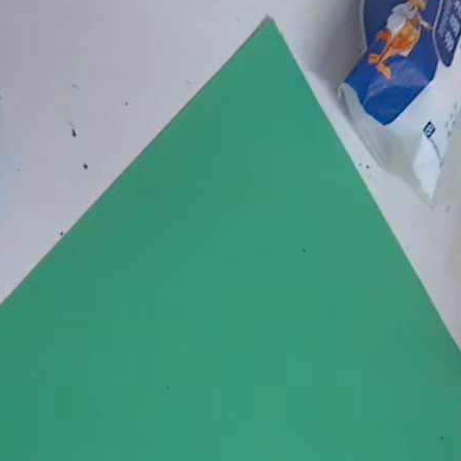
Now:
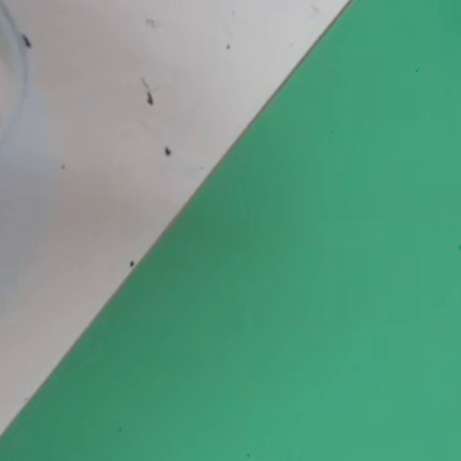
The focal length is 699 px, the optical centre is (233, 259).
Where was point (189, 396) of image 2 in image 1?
[100, 323]
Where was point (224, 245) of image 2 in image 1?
[123, 228]
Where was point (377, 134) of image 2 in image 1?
[235, 166]
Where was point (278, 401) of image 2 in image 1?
[163, 337]
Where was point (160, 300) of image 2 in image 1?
[80, 259]
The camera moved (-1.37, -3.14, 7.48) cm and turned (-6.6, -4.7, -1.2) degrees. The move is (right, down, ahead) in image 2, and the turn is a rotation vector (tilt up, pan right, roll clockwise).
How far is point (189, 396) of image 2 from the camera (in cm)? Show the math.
Match in image 1: (100, 323)
Lens distortion: small, but non-square pixels can throw off triangulation
Estimated depth ≈ 13.4 cm
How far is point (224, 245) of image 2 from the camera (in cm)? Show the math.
Match in image 1: (123, 228)
Lens distortion: small
Without the rotation = (123, 228) rotated by (6.6, 4.7, 1.2) degrees = (182, 145)
Shift in y = 145 - 245 = -100 px
Pixels from centre = 145 - 259 = -114 px
Depth = (focal length · move down - pixels from centre · move ahead) / shift = (699 · (-3.14) - (-114) · 7.48) / (-100) = (-2194.86 - (-852.72)) / (-100) = -1342.14 / (-100) = 13.4 cm
